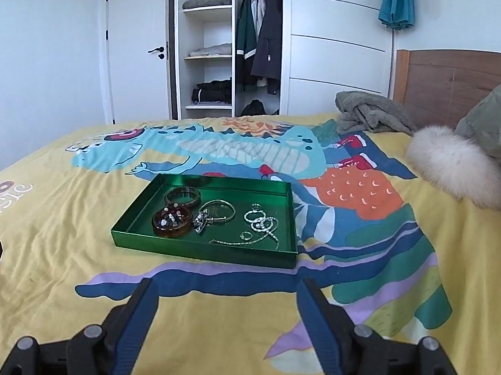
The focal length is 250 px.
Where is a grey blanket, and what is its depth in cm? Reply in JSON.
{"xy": [371, 112], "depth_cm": 70.6}
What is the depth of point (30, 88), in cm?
138.8
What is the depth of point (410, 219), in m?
0.344
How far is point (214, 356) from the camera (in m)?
0.247
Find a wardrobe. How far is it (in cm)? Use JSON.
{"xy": [337, 46], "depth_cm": 120.4}
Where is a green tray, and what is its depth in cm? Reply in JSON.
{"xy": [248, 254], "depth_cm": 36.1}
